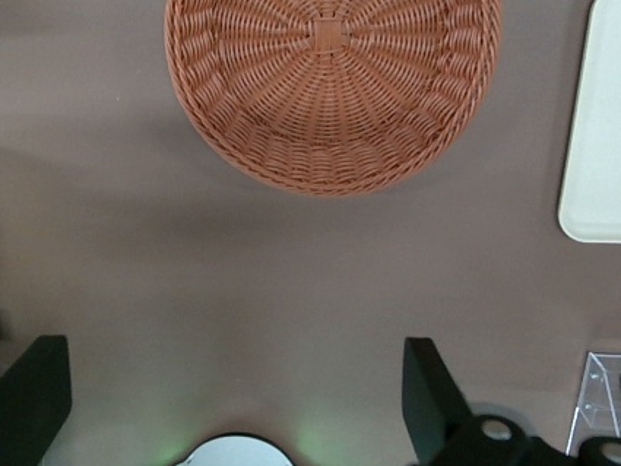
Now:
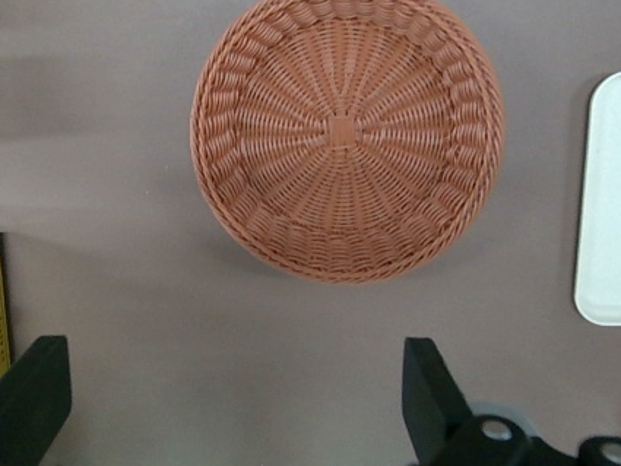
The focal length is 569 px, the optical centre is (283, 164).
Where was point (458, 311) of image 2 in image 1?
[440, 227]
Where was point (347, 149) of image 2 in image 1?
[332, 54]
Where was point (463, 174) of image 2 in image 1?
[455, 83]
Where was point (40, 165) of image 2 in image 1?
[1, 68]
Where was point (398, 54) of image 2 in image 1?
out of view
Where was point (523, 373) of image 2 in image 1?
[502, 289]
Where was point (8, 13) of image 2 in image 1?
out of view
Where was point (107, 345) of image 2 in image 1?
[78, 260]
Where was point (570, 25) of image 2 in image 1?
out of view
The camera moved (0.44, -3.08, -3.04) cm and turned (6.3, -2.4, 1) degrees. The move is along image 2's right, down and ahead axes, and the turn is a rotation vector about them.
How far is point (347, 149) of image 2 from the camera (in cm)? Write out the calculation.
Same point in image 1: (332, 54)
Lens distortion: small
Without the rotation = (332, 54) rotated by (-6.3, 2.4, -1) degrees = (354, 116)
Parallax in y = 116 - 149 = -33 px
Pixels from centre = 116 - 164 = -48 px
Depth = (focal length * move down - pixels from centre * move ahead) / parallax = (569 * (-3.08) - (-48) * (-3.04)) / (-33) = (-1752.52 - 145.92) / (-33) = -1898.44 / (-33) = 57.5 cm
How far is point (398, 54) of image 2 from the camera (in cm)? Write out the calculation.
Same point in image 1: out of view, so can't triangulate
Depth ~ 55.5 cm
